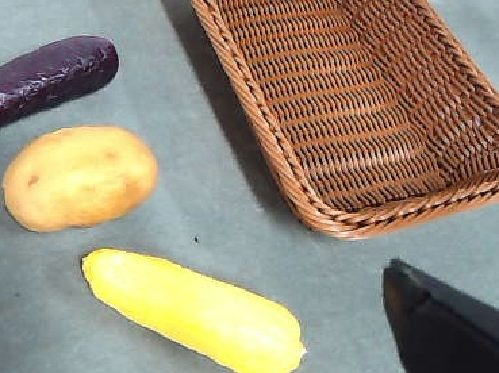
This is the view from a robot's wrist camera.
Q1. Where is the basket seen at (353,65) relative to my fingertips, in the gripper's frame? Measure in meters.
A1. In the tool frame, the offset from the fingertips to the basket seen at (353,65) is 0.148 meters right, 0.037 meters down and 0.405 meters forward.

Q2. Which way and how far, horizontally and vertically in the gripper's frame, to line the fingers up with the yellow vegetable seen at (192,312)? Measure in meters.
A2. It's 0.007 meters right and 0.127 meters down.

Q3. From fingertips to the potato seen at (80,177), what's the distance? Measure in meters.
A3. The gap is 0.234 meters.

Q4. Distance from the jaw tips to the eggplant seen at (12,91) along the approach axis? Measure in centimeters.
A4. About 28.5 centimeters.

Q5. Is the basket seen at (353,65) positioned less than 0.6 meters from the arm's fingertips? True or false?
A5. true

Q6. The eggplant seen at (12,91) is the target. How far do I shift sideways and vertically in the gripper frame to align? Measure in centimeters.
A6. It's 11.1 centimeters left and 2.9 centimeters down in the gripper's frame.

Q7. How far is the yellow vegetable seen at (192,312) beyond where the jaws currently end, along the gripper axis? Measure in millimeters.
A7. Looks like 174 millimeters.

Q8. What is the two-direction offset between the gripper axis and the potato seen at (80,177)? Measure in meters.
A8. In the end effector's frame, pointing the fingers straight at the potato seen at (80,177) calls for a shift of 0.058 meters left and 0.064 meters down.

